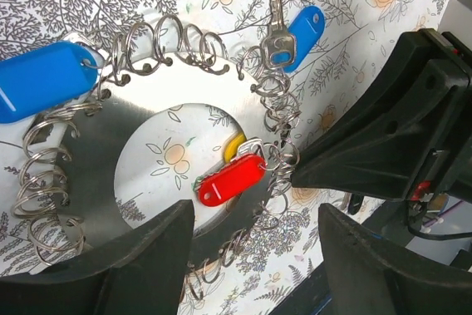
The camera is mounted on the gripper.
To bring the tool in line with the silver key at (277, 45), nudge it right.
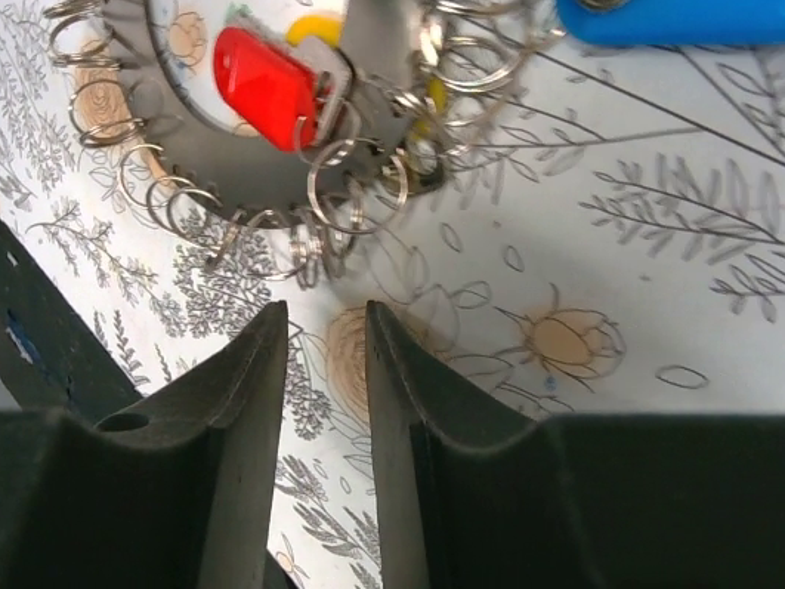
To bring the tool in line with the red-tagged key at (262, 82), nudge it left.
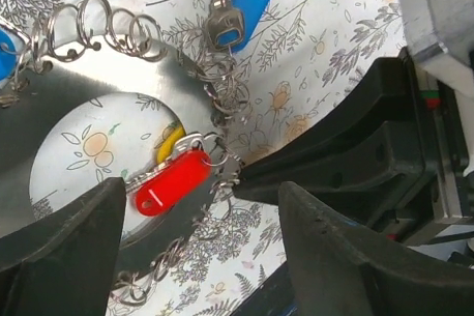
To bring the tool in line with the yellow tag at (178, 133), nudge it left.
